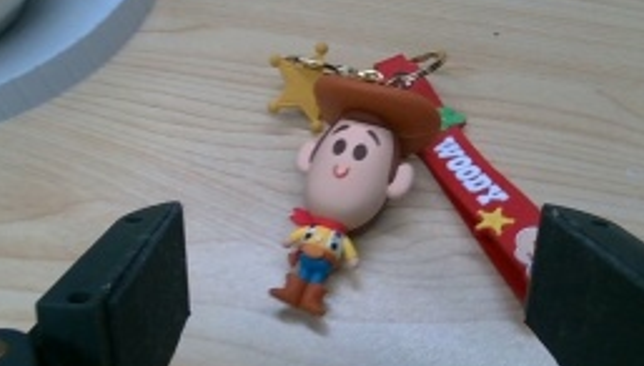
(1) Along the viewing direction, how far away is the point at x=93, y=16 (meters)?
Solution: 0.226 m
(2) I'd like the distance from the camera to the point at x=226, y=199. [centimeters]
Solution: 18.0 cm
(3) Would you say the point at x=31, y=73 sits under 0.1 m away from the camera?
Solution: no
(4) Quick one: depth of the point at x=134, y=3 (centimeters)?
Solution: 23.8 cm
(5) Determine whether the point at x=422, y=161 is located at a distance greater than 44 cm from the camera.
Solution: no
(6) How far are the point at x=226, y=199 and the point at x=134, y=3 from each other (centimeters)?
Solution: 11.2 cm
